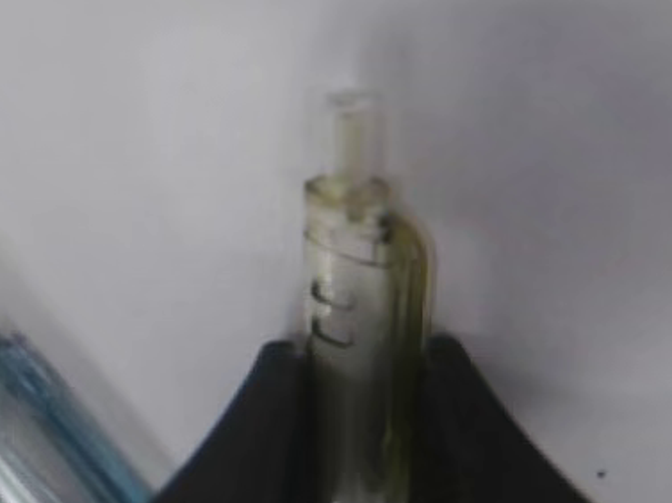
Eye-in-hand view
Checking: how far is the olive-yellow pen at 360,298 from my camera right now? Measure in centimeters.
Roughly 10.9cm
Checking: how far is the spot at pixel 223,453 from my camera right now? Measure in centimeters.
Roughly 9.0cm
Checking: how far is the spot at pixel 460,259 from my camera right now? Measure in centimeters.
Roughly 11.6cm
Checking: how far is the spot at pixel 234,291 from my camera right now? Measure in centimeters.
Roughly 12.2cm
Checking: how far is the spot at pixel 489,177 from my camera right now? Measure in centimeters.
Roughly 11.2cm
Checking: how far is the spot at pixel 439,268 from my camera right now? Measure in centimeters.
Roughly 11.7cm
